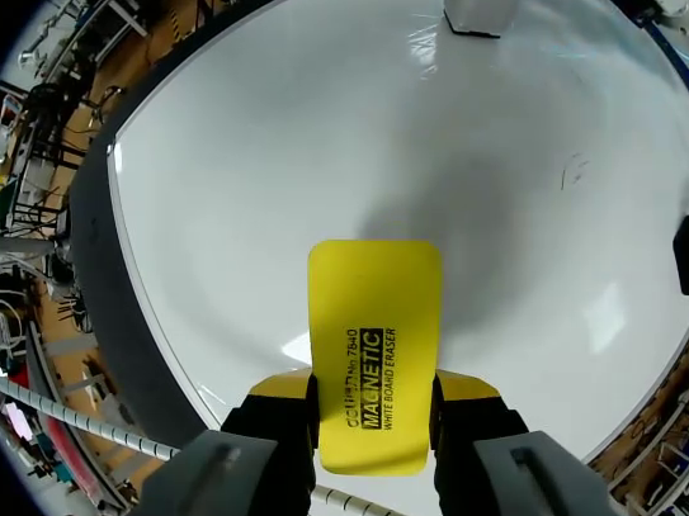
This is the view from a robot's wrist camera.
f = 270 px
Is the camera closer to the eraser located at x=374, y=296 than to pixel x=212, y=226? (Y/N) Y
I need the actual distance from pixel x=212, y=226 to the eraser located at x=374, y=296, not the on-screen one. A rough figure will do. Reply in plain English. 14 cm or so.
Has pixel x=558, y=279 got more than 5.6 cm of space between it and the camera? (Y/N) Y
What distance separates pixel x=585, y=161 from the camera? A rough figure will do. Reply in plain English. Pixel x=585, y=161 sits about 13 cm away.
